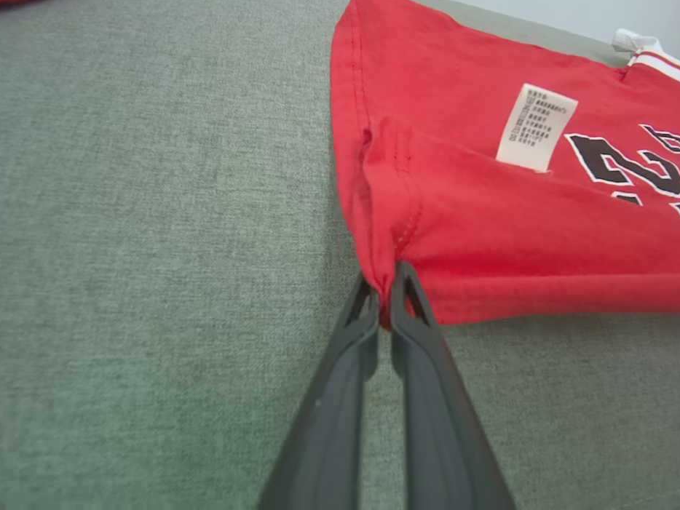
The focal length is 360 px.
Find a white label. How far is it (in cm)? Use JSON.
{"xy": [543, 108], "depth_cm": 14.5}
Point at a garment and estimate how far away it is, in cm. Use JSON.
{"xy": [646, 228], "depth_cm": 16.2}
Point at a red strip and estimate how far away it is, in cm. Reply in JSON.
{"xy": [646, 52], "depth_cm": 29.6}
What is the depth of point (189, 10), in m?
0.198
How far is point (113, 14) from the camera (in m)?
0.180
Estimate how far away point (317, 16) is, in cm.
23.0
